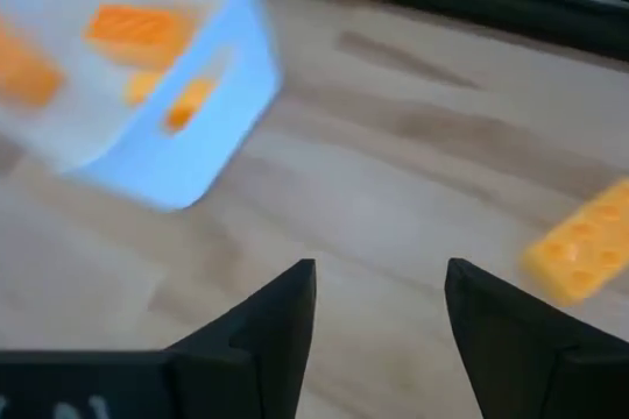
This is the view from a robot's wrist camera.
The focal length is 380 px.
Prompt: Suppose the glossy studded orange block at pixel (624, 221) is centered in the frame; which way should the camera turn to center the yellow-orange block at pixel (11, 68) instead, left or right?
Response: Left

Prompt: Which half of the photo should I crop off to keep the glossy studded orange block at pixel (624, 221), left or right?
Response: Left

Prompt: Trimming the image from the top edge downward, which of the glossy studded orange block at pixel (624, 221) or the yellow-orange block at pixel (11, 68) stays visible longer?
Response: The glossy studded orange block

